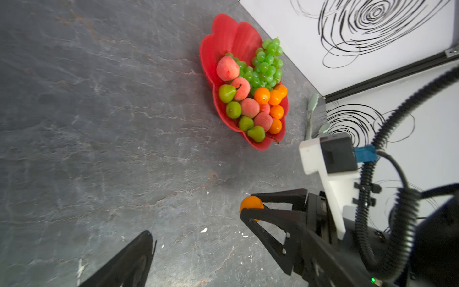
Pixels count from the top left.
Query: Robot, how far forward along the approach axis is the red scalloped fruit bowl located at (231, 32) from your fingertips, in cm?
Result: 32 cm
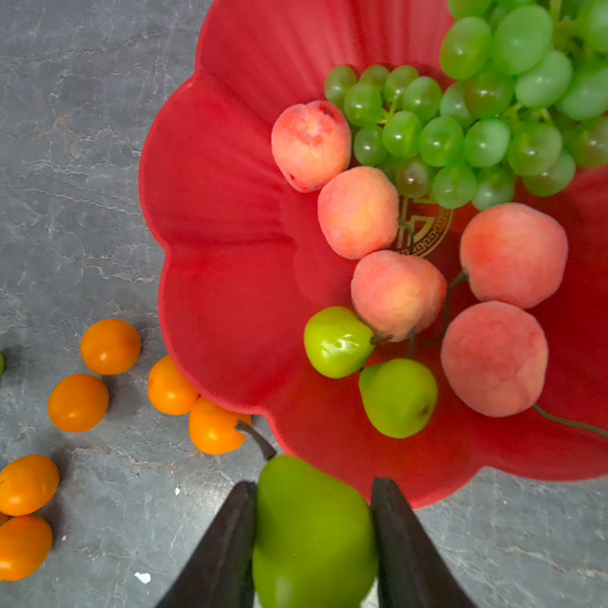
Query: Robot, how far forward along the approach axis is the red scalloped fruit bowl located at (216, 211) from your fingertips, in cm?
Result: 12 cm
